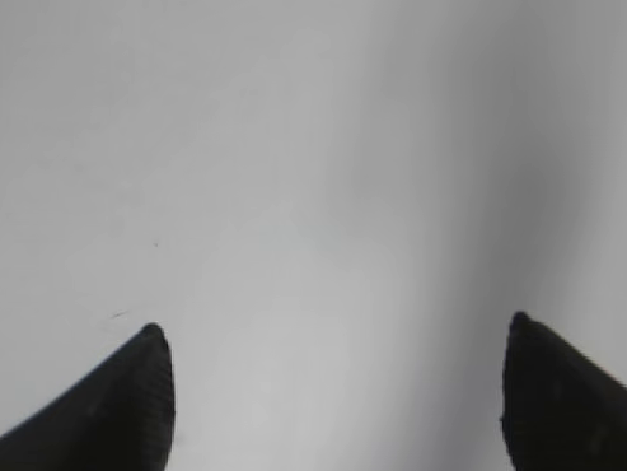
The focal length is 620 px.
1. So how far away from us is the point at 266,302 in this picture?
[1] 36.4 cm [2] 68.9 cm [3] 19.2 cm
[1] 36.4 cm
2. Camera distance of the point at 391,371?
[1] 11.2 cm [2] 24.3 cm [3] 16.5 cm [4] 35.8 cm
[4] 35.8 cm
3. How far does the point at 584,163 lie from the point of view of this shot?
[1] 54.4 cm [2] 34.9 cm [3] 14.3 cm [4] 22.3 cm
[2] 34.9 cm
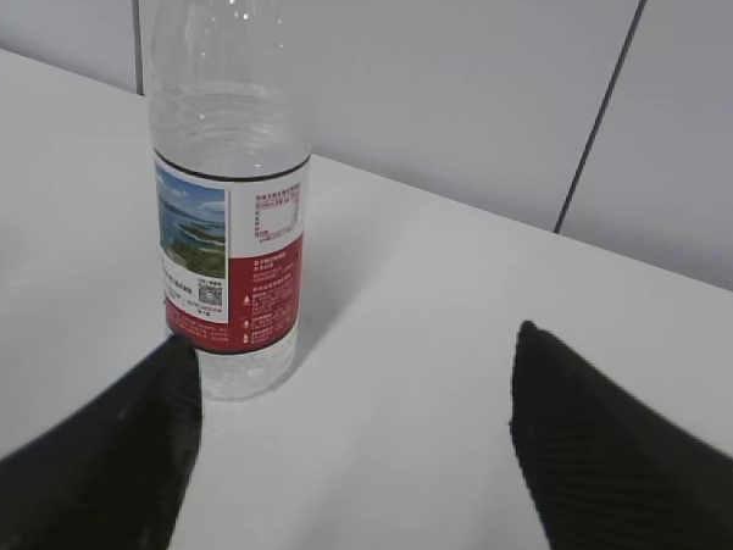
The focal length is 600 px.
4. So how far away from us is the point at 121,65 in this picture?
[1] 38.0 cm [2] 58.2 cm
[2] 58.2 cm
5. Camera distance of the point at 140,44?
[1] 35.8 cm [2] 55.9 cm
[2] 55.9 cm
6. How far does the point at 85,368 lie from the point of view of this shot?
[1] 30.0 cm [2] 14.4 cm [3] 6.9 cm [4] 62.5 cm
[1] 30.0 cm
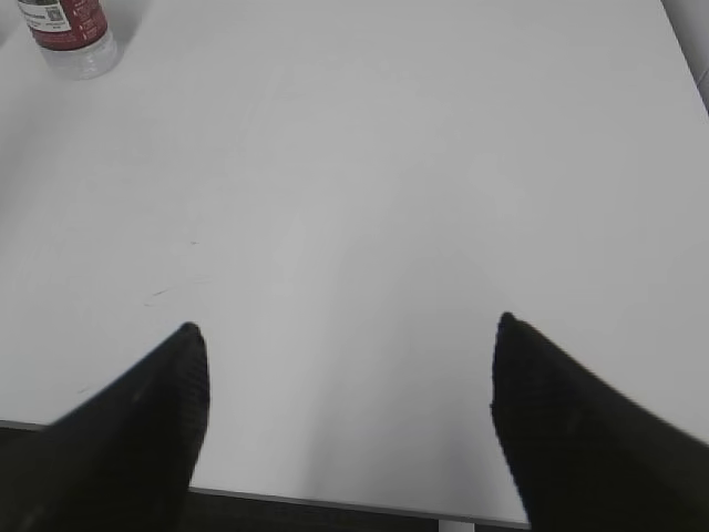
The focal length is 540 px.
7. So how far away from us is the point at 471,120 in this picture?
[1] 13.6 cm [2] 49.0 cm [3] 93.2 cm [4] 25.8 cm
[2] 49.0 cm
8. Camera distance of the point at 350,205?
[1] 43.0 cm [2] 93.4 cm
[1] 43.0 cm
9. How far does the point at 14,165 lie from the point of view of this shot?
[1] 85.2 cm [2] 44.4 cm [3] 163.7 cm
[2] 44.4 cm
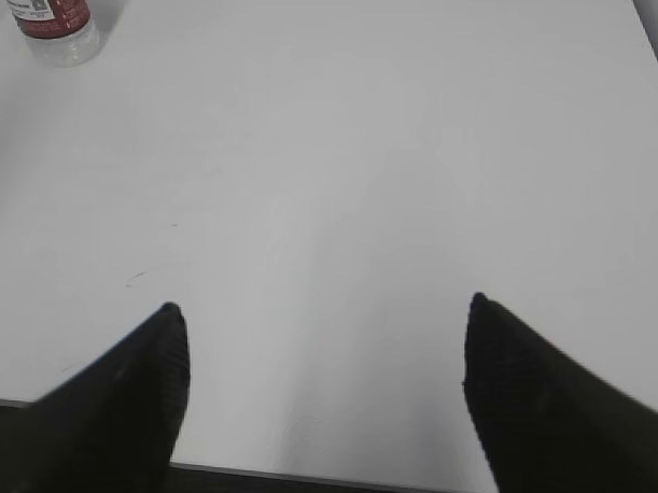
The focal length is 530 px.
10. So how far away from us is the point at 371,12 in this picture?
[1] 27.5 cm [2] 56.4 cm
[2] 56.4 cm
11. Camera distance of the point at 148,342?
[1] 9.9 cm [2] 17.4 cm
[1] 9.9 cm
12. How far does the point at 633,84 lie from the point of view of this shot?
[1] 24.1 cm [2] 50.7 cm
[2] 50.7 cm
